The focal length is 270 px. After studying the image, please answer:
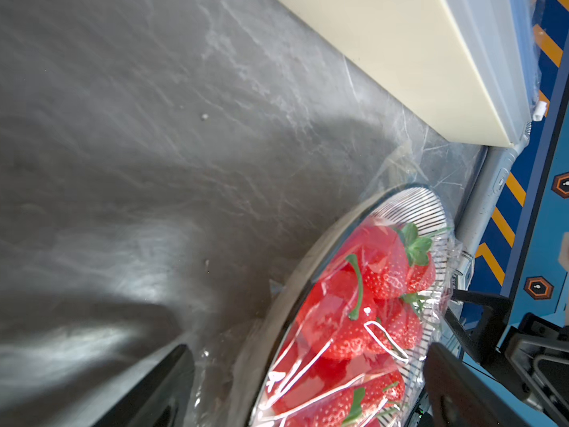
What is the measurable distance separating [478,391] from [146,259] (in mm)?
106

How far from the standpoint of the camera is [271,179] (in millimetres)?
121

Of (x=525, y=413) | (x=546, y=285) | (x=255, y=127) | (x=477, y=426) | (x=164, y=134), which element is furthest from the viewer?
(x=546, y=285)

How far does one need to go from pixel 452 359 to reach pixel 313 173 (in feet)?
0.30

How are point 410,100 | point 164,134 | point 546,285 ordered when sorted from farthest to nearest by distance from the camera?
point 546,285, point 410,100, point 164,134

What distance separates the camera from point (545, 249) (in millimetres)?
474

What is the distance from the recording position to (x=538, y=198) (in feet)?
1.56

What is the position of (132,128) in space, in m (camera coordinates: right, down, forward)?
(-0.044, -0.024, 0.083)

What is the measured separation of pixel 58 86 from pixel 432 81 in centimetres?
15.0

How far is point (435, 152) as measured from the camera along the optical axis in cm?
24.1

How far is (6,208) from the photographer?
71 mm

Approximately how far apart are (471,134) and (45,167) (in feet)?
0.85

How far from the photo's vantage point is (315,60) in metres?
0.12

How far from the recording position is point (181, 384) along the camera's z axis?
89 mm

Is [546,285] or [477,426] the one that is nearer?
[477,426]

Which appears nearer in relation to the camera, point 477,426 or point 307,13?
point 477,426

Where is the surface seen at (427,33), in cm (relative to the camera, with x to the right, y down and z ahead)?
(5.3, -6.3, 9.3)

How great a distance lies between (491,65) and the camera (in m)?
0.12

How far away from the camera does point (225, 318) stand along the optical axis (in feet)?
0.40

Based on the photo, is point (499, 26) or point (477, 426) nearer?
point (477, 426)

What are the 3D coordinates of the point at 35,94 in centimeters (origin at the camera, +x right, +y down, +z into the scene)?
(-5.8, -2.7, 6.9)

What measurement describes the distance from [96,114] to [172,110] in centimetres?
2.0

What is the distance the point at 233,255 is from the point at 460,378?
89mm
